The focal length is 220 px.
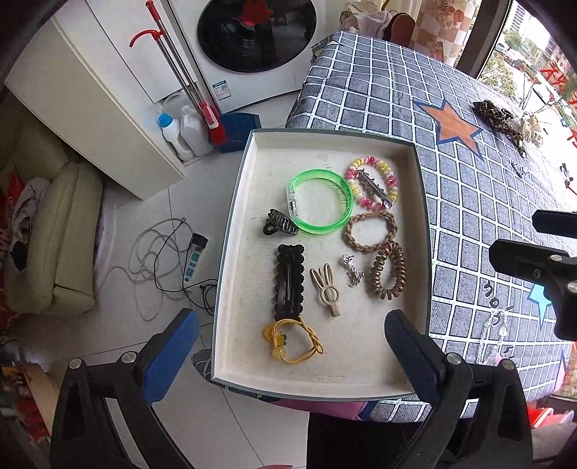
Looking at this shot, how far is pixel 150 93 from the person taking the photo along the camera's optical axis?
2.266 ft

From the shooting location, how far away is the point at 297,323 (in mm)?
210

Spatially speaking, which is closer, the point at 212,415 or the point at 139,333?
the point at 212,415

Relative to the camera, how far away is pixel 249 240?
253mm

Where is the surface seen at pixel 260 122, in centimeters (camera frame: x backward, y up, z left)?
(-99.1, 62.1, 15.4)

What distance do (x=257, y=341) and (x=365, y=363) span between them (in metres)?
0.121

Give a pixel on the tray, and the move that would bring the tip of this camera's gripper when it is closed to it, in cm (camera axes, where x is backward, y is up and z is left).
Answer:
(324, 141), offset (-13.0, 16.9, -4.4)

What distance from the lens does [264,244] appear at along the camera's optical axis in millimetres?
250

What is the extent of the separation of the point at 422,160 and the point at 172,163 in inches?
38.21

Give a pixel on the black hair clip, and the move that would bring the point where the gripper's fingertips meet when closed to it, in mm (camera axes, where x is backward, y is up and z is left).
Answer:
(288, 284), offset (-100, -5, 2)

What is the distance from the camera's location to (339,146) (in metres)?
0.264

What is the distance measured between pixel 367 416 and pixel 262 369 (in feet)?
0.453

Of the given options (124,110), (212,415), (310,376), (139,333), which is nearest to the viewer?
(310,376)

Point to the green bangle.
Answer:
[319,201]

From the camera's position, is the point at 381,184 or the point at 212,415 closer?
the point at 381,184

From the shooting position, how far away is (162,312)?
2.670 ft

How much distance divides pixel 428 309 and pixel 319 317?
11.5cm

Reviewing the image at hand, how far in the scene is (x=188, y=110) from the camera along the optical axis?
78.0cm

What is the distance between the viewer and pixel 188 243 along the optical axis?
0.878 m

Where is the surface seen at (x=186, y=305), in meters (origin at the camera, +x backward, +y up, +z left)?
(-0.813, -0.238, 0.423)

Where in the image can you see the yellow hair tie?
[292, 342]
